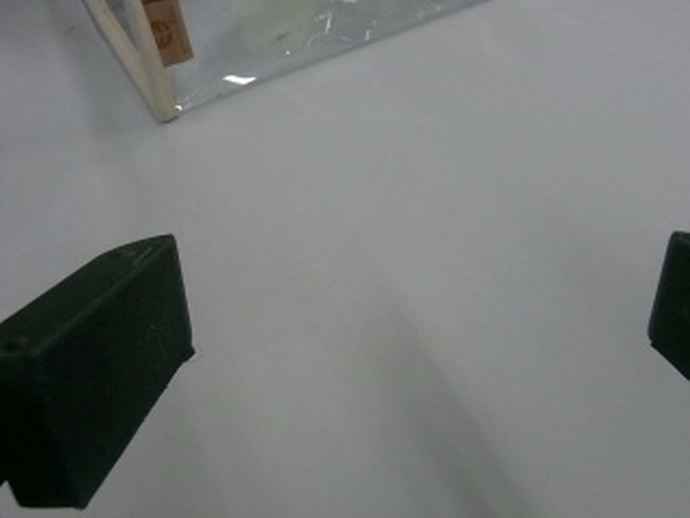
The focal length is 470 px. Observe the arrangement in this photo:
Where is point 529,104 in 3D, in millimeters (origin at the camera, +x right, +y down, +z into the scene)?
(102, -85, 251)

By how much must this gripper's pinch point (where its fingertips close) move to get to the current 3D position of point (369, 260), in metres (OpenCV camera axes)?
(-0.007, -0.006, 0.093)

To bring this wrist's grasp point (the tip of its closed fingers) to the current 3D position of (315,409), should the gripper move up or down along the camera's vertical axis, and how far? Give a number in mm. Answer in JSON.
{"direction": "down", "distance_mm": 48}

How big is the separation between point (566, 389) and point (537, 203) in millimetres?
89

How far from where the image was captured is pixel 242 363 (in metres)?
0.183

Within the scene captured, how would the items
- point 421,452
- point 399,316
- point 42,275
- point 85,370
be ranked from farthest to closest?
point 42,275
point 399,316
point 421,452
point 85,370

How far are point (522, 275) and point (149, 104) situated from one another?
0.219 meters

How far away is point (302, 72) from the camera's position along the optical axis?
11.05 inches

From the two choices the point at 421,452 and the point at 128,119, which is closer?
the point at 421,452

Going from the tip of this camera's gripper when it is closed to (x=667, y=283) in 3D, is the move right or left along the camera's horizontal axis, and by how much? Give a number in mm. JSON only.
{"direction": "right", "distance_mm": 40}

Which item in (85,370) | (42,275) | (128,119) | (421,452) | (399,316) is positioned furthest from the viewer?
(128,119)

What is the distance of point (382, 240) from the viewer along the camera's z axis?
20.9 centimetres

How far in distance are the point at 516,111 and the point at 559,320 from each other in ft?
0.413

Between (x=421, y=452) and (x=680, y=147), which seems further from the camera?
(x=680, y=147)

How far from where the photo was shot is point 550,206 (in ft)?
0.693

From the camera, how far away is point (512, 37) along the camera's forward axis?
0.941ft

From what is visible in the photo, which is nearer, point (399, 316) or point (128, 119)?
point (399, 316)

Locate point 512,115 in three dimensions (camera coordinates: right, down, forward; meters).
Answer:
(0.091, -0.078, 0.247)

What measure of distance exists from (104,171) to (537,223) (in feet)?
0.702

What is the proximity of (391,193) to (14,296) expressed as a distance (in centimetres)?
16.8

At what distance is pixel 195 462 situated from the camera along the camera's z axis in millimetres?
165

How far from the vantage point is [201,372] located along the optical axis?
18.3cm

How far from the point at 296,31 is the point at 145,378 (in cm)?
28.1

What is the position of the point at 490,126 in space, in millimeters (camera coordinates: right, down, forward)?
(78, -71, 244)

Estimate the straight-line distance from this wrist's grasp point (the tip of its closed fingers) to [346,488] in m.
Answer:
0.084

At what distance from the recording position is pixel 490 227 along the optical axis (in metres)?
0.208

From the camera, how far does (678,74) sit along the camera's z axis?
0.840 feet
